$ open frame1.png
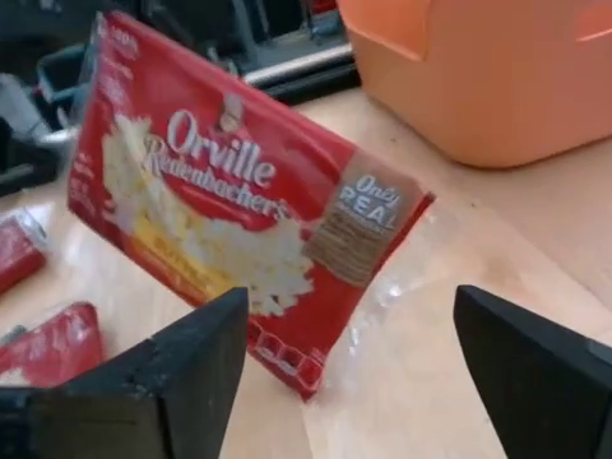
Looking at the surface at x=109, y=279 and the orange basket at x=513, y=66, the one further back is the surface at x=109, y=279.
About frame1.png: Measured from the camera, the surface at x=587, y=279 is 19 cm away.
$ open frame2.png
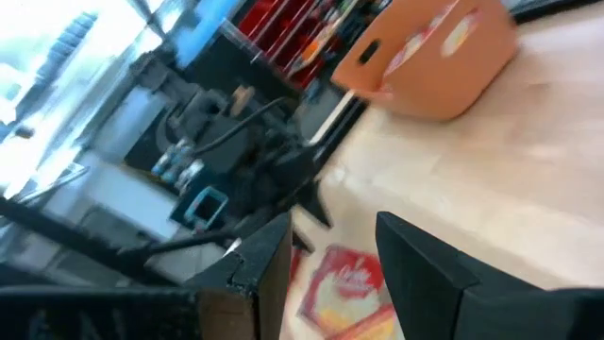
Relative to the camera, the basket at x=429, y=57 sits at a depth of 35 cm.
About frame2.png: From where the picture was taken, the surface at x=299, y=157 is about 39 cm away.
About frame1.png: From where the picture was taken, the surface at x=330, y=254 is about 15 cm away.
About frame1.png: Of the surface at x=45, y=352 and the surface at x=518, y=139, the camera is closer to the surface at x=45, y=352.
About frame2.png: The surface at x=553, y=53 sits 34 cm from the camera.
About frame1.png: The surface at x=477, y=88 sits 23 cm from the camera.
